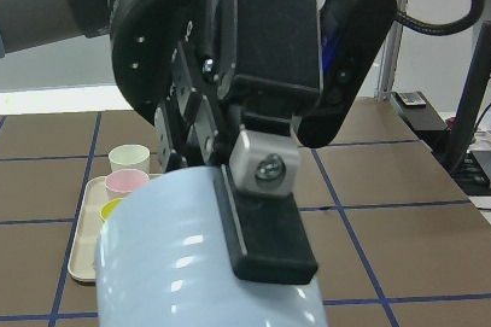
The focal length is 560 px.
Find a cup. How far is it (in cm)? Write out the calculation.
Location: (130, 156)
Opposite edges: (108, 156), (148, 159)
Span in the image = √((148 - 108)² + (159 - 156)²) = 40 px
Physical span ≈ 7.7 cm
Distance = focal length · physical span / span in the image = 560 · 7.7 / 40 = 107.8 cm
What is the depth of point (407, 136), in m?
1.240
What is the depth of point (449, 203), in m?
1.019
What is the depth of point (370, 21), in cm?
25.7
